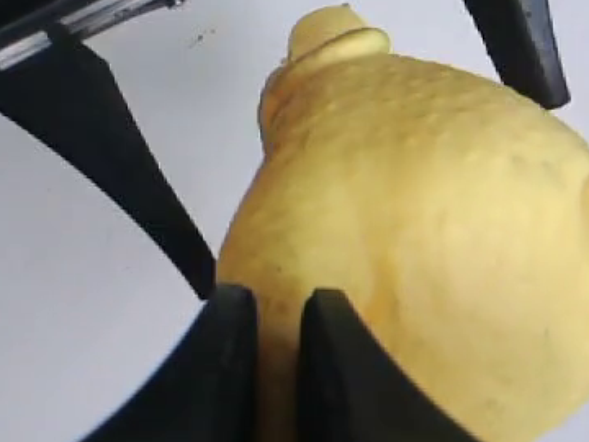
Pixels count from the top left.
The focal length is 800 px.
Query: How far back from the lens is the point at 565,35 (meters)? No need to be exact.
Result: Approx. 0.52 m
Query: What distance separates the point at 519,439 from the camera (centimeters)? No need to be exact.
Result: Approx. 14 cm
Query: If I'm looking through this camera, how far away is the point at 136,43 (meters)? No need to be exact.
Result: Approx. 0.49 m
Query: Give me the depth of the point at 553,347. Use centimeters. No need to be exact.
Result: Approx. 14 cm
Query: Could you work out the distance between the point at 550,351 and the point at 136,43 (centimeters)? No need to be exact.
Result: Approx. 40 cm
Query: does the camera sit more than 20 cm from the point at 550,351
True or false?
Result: False
